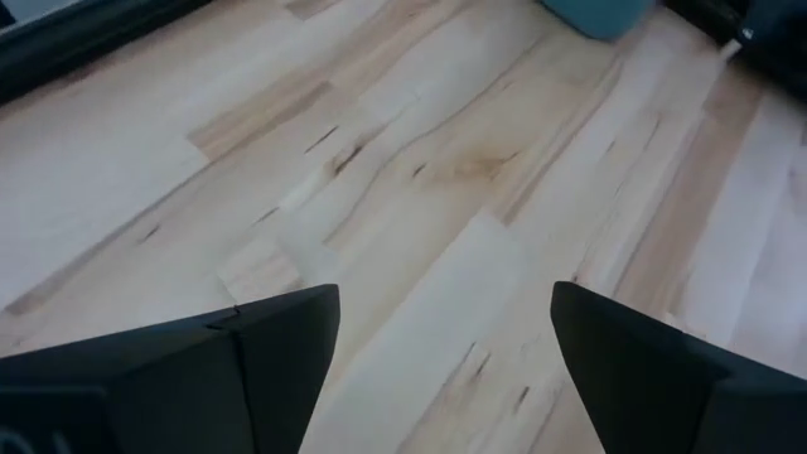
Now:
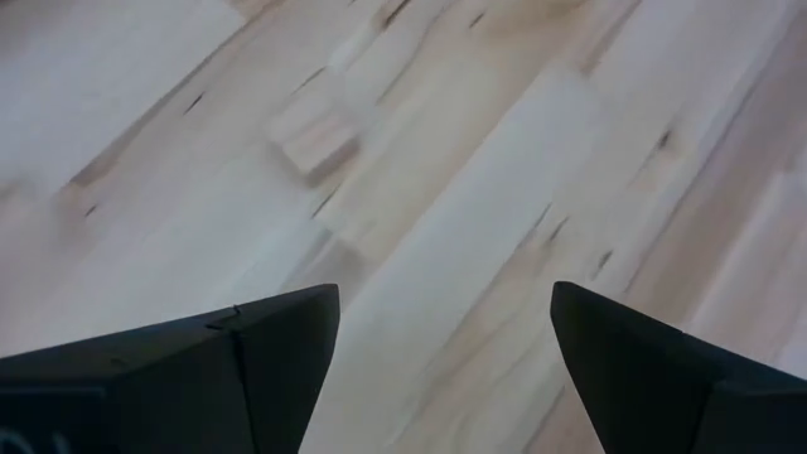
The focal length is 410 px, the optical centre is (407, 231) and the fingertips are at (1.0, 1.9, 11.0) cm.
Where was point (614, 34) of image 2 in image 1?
[532, 190]
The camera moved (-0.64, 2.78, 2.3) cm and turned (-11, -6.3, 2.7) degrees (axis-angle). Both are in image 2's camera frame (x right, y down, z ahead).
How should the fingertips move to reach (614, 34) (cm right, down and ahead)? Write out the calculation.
Same point in image 1: (532, 190)
Lens distortion: small
With the camera's turn undone = (532, 190) rotated by (11, 6.3, -2.7) degrees = (585, 97)
Disparity in y = 97 - 34 = 63 px
Pixels from centre = 97 - 231 = -134 px
Depth = (focal length * move down - pixels from centre * move ahead) / disparity = (410 * 2.78 - (-134) * 2.3) / 63 = (1139.8 - (-308.2)) / 63 = 1448 / 63 = 23.0 cm
Right of the camera: about 11.8 cm
Down from the camera: about -11.2 cm
Offset = (right, down, depth) - fingertips = (11.8, -11.2, 23.0) - (1.0, 1.9, 11.0) = (10.8, -13.1, 12.0) cm
If I closed now, would that point be between the fingertips? no
